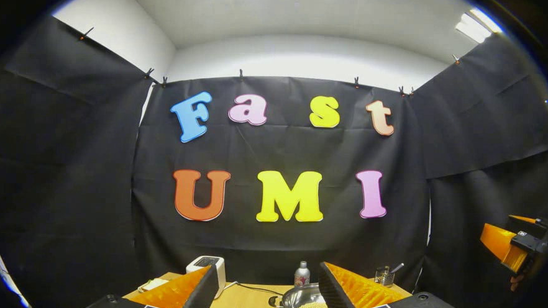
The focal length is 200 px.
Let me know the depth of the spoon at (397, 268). 0.546 m
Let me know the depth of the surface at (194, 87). 1.167 m
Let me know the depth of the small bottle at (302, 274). 0.589 m
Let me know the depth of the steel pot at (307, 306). 0.358 m
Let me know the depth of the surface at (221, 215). 0.898 m
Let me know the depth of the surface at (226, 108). 1.121 m
